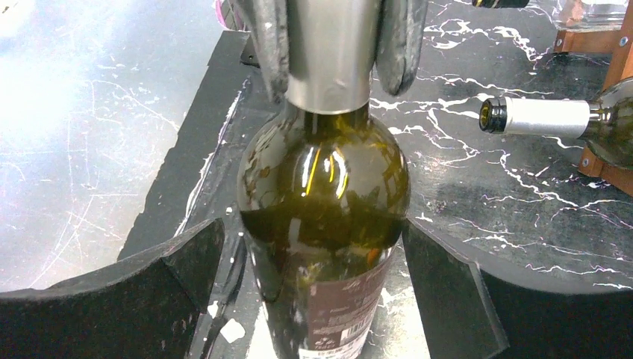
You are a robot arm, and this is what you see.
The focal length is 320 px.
Operator: closer one? the wine bottle at <325, 218> / the point at <523, 51>
Robot: The wine bottle at <325, 218>.
Operator: How far into the scene is the point at <498, 22>, counting from the camera? A rough figure will do. Spell it out.
Robot: Four hundred millimetres.
Operator: Which is nearer to the camera, would you say: the point at <496, 182> or the point at <394, 218>?
Robot: The point at <394, 218>.
Operator: Depth order question: does the point at <54, 252> come after the point at <128, 17> going away from the camera? True or false?
Robot: False.
Operator: Looking at this photo, what's the depth of the point at <617, 98>? A rough figure will do. Spell it out.
Robot: Two hundred thirty-five millimetres.
Operator: I'd like to know the distance between the point at <54, 252> and the wine bottle at <325, 218>. A rough figure will do. Spell it out.
Robot: Three hundred sixty-five millimetres.
Operator: What is the Euclidean distance between the point at <394, 218> and the point at <128, 17>? A rough figure will do. Spell it out.
Robot: Five hundred forty-four millimetres.
Operator: How much is the distance from the point at <496, 182> to the point at <498, 22>? A rough figure will do. Spell it out.
Robot: Two hundred twenty-two millimetres.
